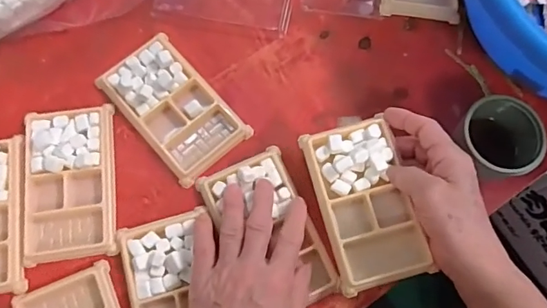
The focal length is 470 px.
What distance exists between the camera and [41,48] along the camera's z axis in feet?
1.51

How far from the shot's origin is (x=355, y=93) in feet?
1.49

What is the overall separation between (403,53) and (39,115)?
351 mm

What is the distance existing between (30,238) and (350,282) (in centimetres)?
27.4

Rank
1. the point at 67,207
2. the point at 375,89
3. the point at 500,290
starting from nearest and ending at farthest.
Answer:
the point at 500,290 < the point at 67,207 < the point at 375,89

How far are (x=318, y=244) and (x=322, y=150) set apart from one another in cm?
8.1

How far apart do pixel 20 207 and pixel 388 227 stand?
1.030ft

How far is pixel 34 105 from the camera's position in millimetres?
441

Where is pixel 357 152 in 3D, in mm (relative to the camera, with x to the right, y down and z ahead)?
(69, -1, 387)

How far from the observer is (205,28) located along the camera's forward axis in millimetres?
474

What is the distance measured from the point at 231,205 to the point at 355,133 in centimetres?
12.2

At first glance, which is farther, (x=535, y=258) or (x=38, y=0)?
(x=535, y=258)

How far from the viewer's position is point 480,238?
327 mm

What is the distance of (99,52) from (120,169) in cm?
12.1

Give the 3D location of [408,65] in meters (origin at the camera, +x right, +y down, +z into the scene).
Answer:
(0.133, -0.088, 0.462)

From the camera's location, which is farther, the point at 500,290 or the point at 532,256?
the point at 532,256

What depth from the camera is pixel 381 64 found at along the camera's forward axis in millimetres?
462

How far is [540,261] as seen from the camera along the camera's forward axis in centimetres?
75.1

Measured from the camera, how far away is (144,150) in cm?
44.0

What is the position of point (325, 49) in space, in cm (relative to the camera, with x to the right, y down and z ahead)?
(5.2, -10.4, 46.7)

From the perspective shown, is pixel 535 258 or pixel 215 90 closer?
pixel 215 90

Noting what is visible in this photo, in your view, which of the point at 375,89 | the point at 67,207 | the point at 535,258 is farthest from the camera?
the point at 535,258

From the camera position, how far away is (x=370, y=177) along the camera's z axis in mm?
392
